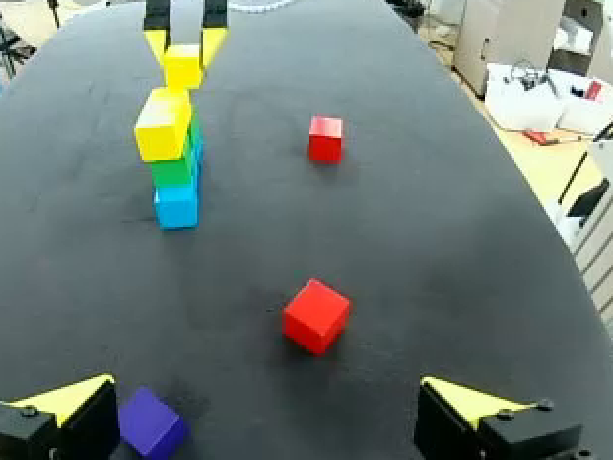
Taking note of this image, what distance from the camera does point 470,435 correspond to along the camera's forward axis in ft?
0.25

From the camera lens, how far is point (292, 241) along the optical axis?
12.82 inches

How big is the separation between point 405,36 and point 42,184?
58.7 cm

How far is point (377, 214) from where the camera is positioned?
0.35 meters

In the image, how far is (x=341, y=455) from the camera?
0.22 metres

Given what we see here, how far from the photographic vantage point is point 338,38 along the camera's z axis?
23.88 inches

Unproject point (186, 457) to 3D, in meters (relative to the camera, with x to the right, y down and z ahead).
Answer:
(-0.068, 0.133, 0.210)

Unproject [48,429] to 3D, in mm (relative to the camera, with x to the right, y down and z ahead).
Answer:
(-49, 39, 62)

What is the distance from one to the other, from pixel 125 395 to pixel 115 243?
0.439ft

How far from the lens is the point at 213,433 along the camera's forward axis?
0.727 ft

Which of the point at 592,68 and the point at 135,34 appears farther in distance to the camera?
the point at 592,68

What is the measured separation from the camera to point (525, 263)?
32.1 centimetres

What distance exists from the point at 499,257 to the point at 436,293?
7.4 cm

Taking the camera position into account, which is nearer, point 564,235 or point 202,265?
point 202,265

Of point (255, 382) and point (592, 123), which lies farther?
point (592, 123)

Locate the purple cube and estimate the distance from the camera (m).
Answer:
[150, 427], 0.195 m

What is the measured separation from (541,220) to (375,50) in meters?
0.37

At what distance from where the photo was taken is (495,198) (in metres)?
0.37
